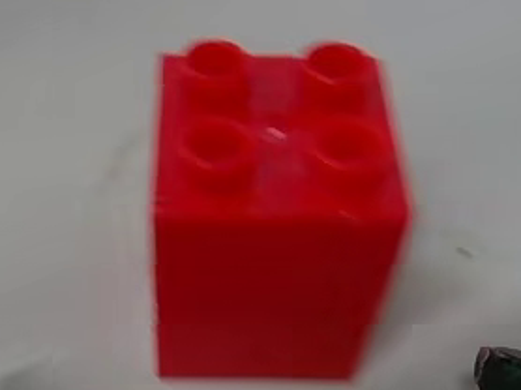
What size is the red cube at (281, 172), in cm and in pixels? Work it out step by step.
Physical size ≈ 4.3 cm
Opposite edges: (281, 57), (281, 377)
Apparent size = 377 − 57 = 320 px
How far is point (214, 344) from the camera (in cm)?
10.0
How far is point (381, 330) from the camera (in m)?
0.11
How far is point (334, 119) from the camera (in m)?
0.09
